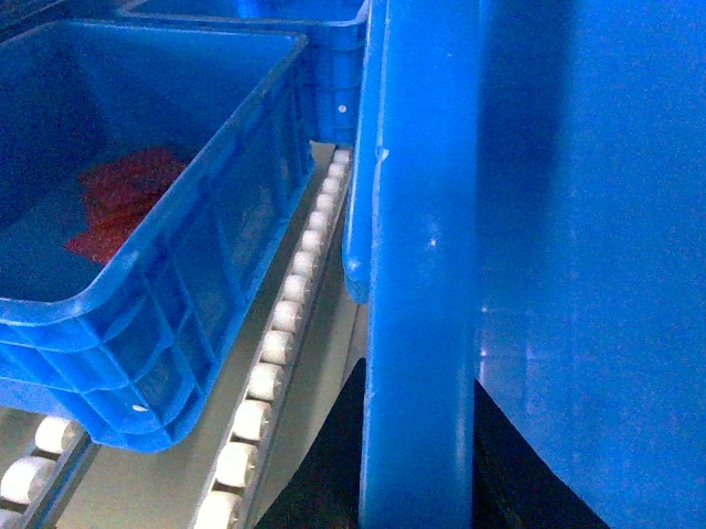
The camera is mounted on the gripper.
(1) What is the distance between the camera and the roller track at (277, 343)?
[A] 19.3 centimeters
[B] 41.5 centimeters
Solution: B
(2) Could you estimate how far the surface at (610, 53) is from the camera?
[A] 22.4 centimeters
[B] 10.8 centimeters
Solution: A
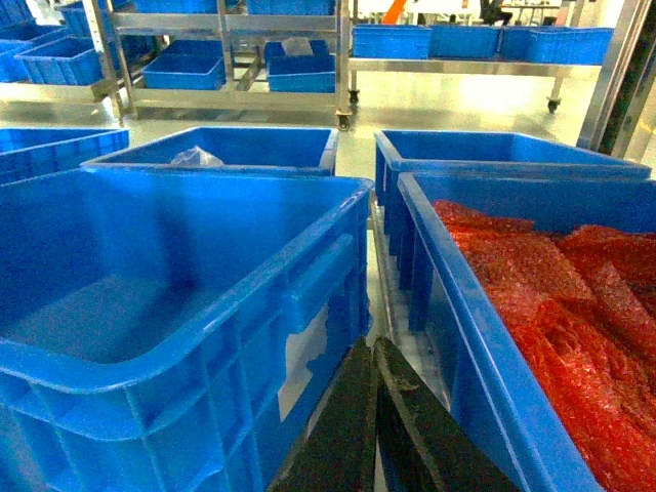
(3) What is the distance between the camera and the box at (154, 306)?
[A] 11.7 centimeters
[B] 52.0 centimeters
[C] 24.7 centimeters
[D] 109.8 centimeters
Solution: B
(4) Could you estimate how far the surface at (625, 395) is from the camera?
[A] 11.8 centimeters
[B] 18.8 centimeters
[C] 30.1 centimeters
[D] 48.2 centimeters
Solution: C
